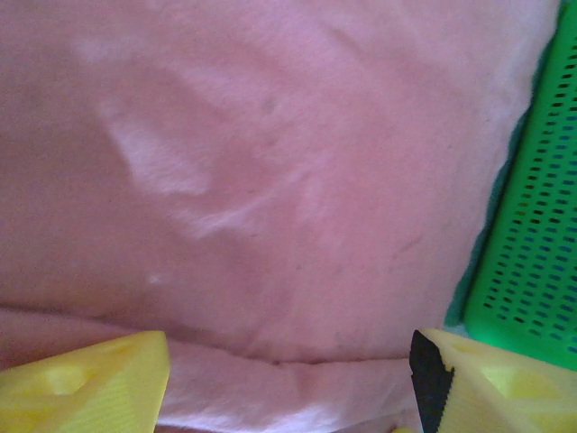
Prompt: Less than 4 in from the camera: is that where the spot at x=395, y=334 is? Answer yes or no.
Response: No.

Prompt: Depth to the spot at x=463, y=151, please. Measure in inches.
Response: Close to 8.8 in.

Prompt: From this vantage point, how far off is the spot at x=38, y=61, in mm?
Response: Close to 70 mm.

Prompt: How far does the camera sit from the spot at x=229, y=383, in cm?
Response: About 13.3 cm from the camera.

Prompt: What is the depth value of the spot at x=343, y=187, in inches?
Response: The camera is 5.9 in from the spot at x=343, y=187.

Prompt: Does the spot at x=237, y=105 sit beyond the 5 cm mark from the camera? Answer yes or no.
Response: Yes.

